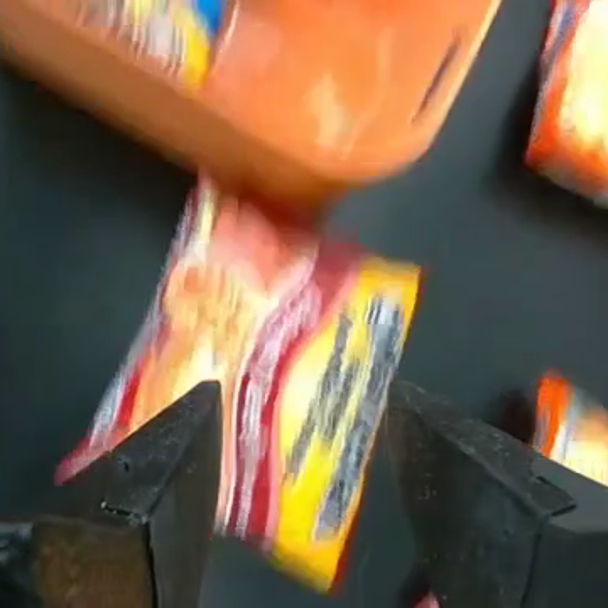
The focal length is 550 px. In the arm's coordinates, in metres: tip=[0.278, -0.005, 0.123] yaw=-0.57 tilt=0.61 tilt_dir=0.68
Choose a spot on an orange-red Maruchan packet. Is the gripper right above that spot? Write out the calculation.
Orange-red Maruchan packet: pixel (279, 313)
Spot straight below the gripper: (232, 418)
Gap right in the picture ≈ 0.017 m
Gap up in the picture ≈ 0.038 m
Picture right, in the arm's axes = (cos(yaw), sin(yaw)) = (cos(-0.57), sin(-0.57)) = (0.842, -0.540)
Picture up, in the arm's axes = (-sin(yaw), cos(yaw)) = (0.540, 0.842)
Move = gap right × picture right + gap up × picture up = 0.017 × (0.842, -0.540) + 0.038 × (0.540, 0.842) = (0.035, 0.023) m
Goal = tip + move = (0.278, -0.005) + (0.035, 0.023) = (0.313, 0.018) m
Length of the move = √(0.035² + 0.023²) = 0.042 m
Lined up (within 0.02 m)? 0.042 ≥ 0.02, so no
